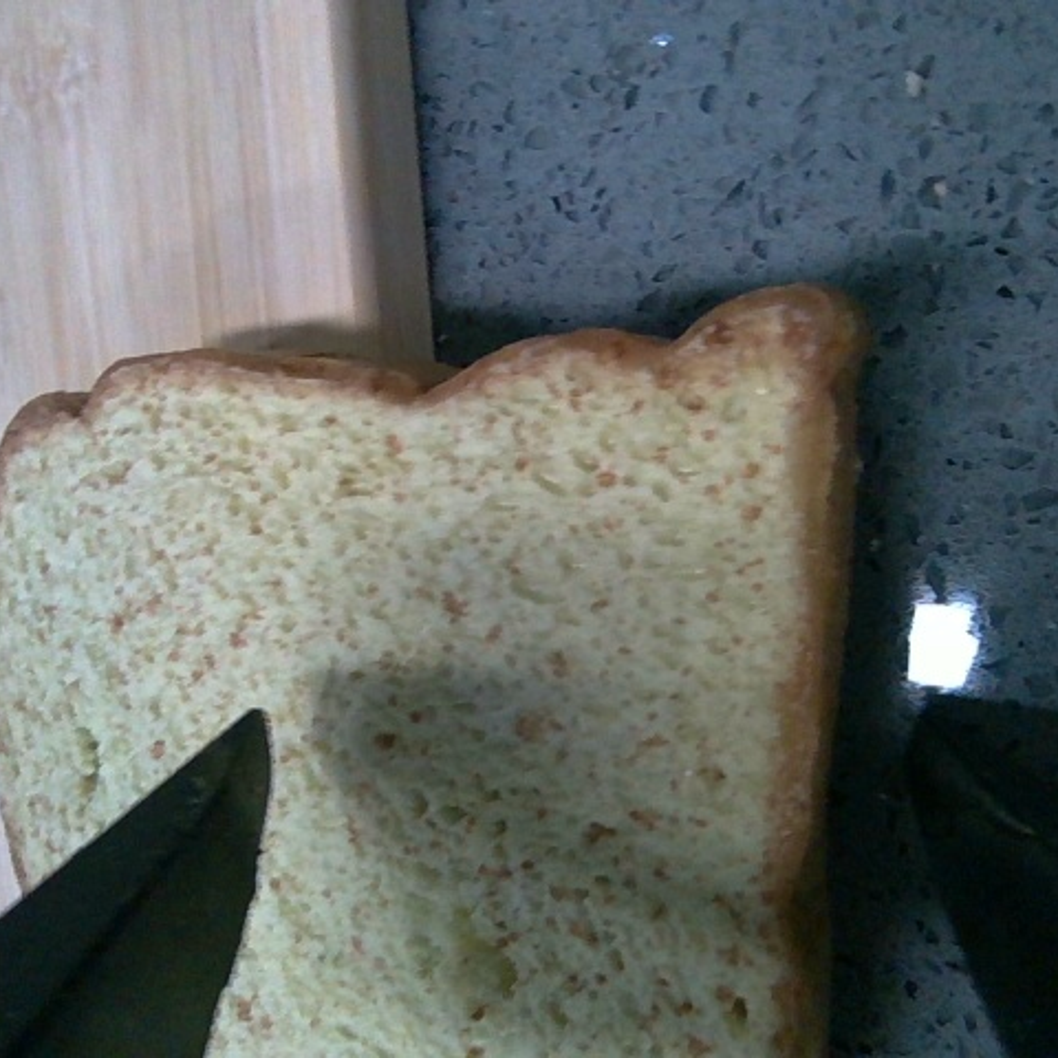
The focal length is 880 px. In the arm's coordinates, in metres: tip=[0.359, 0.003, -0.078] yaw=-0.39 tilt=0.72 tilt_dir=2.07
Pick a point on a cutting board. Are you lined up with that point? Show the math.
Cutting board: pixel (49, 188)
Spot straight below the gripper: (572, 736)
Gap right in the picture: about -0.106 m
Gap up in the picture: about 0.076 m
Picture right, in the arm's axes = (cos(yaw), sin(yaw)) = (cos(-0.39), sin(-0.39)) = (0.925, -0.380)
Picture up, in the arm's axes = (-sin(yaw), cos(yaw)) = (0.380, 0.925)
Move = gap right * picture right + gap up * picture up = -0.106 * (0.925, -0.380) + 0.076 * (0.380, 0.925) = (-0.069, 0.111) m
Target = tip + move = (0.359, 0.003) + (-0.069, 0.111) = (0.290, 0.114) m
Length of the move = sqrt((-0.069)^2 + 0.111^2) = 0.131 m
Lined up (within 0.02 m)? 0.131 >= 0.02, so no
